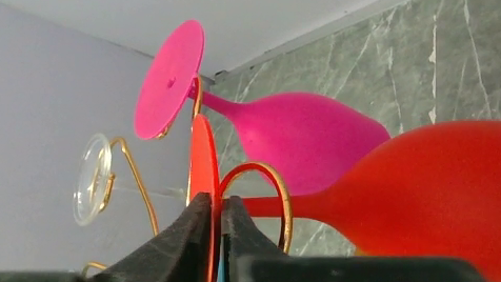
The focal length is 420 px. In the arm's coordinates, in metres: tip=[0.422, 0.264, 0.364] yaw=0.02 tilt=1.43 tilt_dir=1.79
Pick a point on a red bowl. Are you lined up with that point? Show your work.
Red bowl: at (458, 186)
Where the gripper would land if lowered straight down: (282, 212)
Offset right in the image ≈ 0.044 m
Offset up in the image ≈ 0.010 m
Image right, in the arm's axes = (cos(yaw), sin(yaw)) = (cos(0.02), sin(0.02)) = (1.000, 0.020)
Image up, in the arm's axes = (-sin(yaw), cos(yaw)) = (-0.020, 1.000)
Move = offset right × image right + offset up × image up = 0.044 × (1.000, 0.020) + 0.010 × (-0.020, 1.000) = (0.044, 0.011) m
New position = tip + move = (0.422, 0.264) + (0.044, 0.011) = (0.466, 0.275) m
Length of the move = √(0.044² + 0.011²) = 0.045 m
Lined up (within 0.02 m)? 0.045 ≥ 0.02, so no
